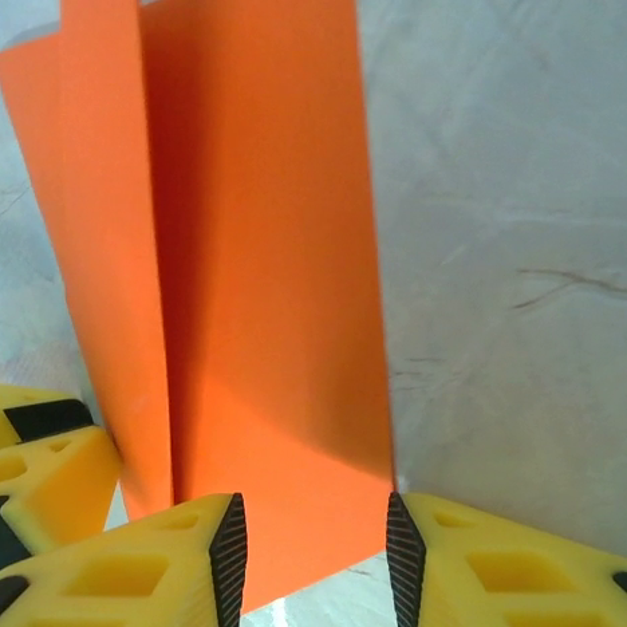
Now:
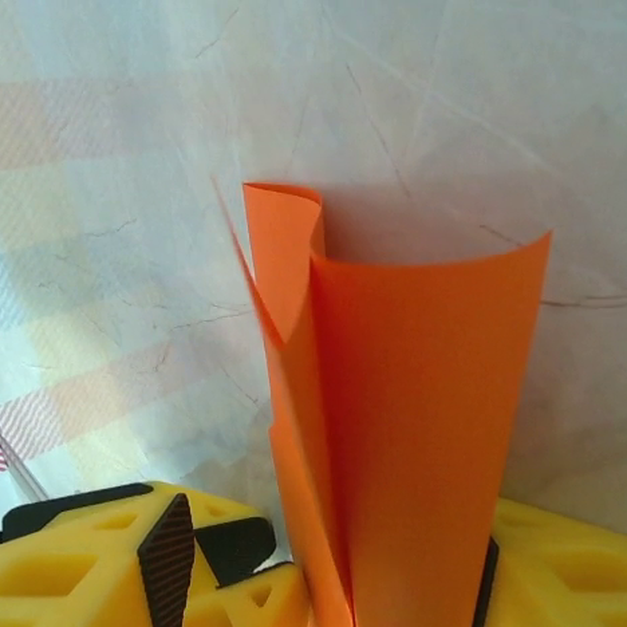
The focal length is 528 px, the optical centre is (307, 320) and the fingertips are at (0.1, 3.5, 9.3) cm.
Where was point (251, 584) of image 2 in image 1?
[51, 440]
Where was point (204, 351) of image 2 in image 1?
[7, 245]
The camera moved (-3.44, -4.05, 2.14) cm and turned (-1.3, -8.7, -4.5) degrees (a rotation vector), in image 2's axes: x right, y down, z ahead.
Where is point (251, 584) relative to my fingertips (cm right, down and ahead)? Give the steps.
Match in image 1: (51, 440)
Lens distortion: small
With the camera's turn undone = (51, 440) rotated by (1.3, 8.7, 4.5) degrees = (137, 405)
Parallax in y = 405 - 584 = -179 px
Pixels from centre = 405 - 320 = 85 px
Depth = (focal length × move down - pixels from centre × move ahead) / parallax = (528 × (-4.05) - 85 × 2.14) / (-179) = (-2138.4 - 181.9) / (-179) = -2320.3 / (-179) = 13.0 cm
Right of the camera = (x - centre x) × depth / focal length = (251 - 307) × 13.0 / 528 = -1.4 cm
Down from the camera = (y - centre y) × depth / focal length = (584 - 320) × 13.0 / 528 = 6.5 cm
Offset = (right, down, depth) - fingertips = (-1.4, 6.5, 13.0) - (0.1, 3.5, 9.3) = (-1.5, 3.0, 3.7) cm
Between the fingers? no
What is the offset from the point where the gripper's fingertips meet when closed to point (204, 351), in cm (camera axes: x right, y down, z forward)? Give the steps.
Match in image 1: (7, 245)
Lens distortion: small
With the camera's turn undone = (7, 245) rotated by (1.3, 8.7, 4.5) degrees = (111, 219)
Parallax in y = 219 - 351 = -132 px
Pixels from centre = 219 - 320 = -101 px
Depth = (focal length × move down - pixels from centre × move ahead) / parallax = (528 × (-4.05) - (-101) × 2.14) / (-132) = (-2138.4 - (-216.14)) / (-132) = -1922.26 / (-132) = 14.6 cm
Right of the camera = (x - centre x) × depth / focal length = (204 - 307) × 14.6 / 528 = -2.8 cm
Down from the camera = (y - centre y) × depth / focal length = (351 - 320) × 14.6 / 528 = 0.9 cm
Offset = (right, down, depth) - fingertips = (-2.8, 0.9, 14.6) - (0.1, 3.5, 9.3) = (-2.9, -2.6, 5.3) cm
Between the fingers? no
